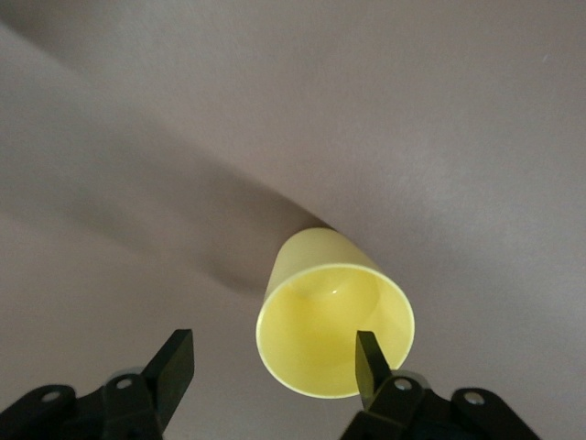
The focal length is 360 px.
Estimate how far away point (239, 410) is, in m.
0.28
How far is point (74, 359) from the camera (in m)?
0.26
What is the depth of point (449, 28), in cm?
20.8
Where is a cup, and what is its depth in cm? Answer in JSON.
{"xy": [328, 292], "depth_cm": 25.4}
